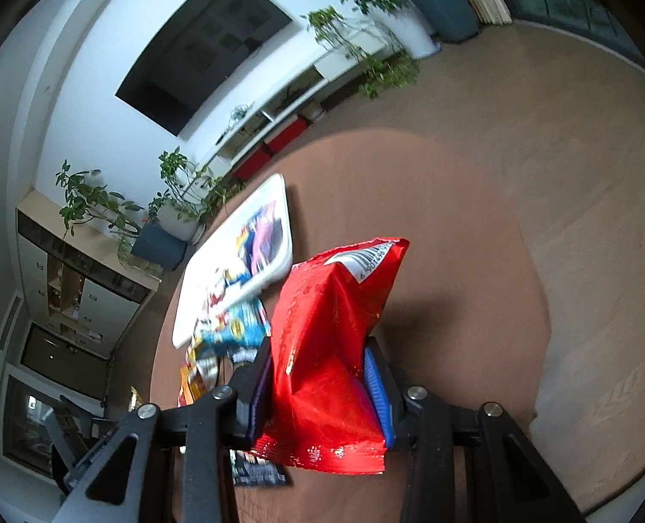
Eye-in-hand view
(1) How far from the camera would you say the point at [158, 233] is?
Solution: Roughly 2.397 metres.
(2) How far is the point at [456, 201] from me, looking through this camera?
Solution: Roughly 0.205 metres.
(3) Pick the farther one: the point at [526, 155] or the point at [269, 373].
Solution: The point at [526, 155].
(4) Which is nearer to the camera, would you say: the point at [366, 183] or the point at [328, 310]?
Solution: The point at [328, 310].
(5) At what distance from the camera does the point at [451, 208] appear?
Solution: Roughly 0.205 metres.
